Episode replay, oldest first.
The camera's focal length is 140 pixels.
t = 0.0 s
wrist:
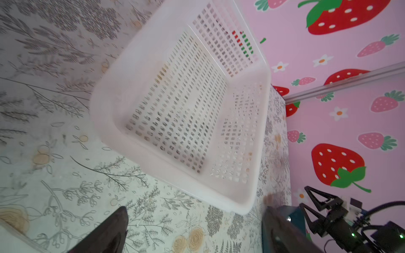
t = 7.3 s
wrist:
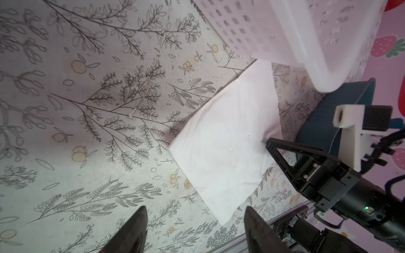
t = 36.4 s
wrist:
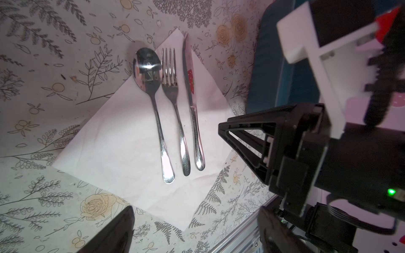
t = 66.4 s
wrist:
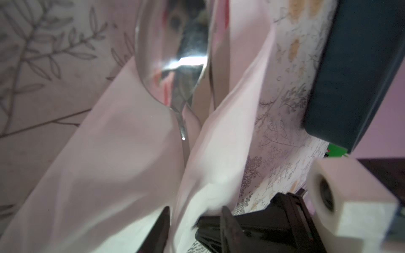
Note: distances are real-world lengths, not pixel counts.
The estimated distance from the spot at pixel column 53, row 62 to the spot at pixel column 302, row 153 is 0.379 m.
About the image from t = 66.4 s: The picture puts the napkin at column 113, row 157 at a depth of 0.077 m.
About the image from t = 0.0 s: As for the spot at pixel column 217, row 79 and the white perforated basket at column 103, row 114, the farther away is the spot at pixel column 217, row 79.
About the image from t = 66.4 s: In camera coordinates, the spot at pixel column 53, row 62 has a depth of 0.053 m.
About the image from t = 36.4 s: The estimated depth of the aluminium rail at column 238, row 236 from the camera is 0.319 m.
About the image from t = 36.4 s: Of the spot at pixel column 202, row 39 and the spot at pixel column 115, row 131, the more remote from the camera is the spot at pixel column 202, row 39.
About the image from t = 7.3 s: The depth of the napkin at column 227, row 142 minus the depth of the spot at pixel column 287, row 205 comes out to -0.188 m.
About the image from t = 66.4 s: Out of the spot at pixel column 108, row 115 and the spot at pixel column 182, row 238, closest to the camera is the spot at pixel column 108, row 115.
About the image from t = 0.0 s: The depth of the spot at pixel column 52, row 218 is 0.156 m.
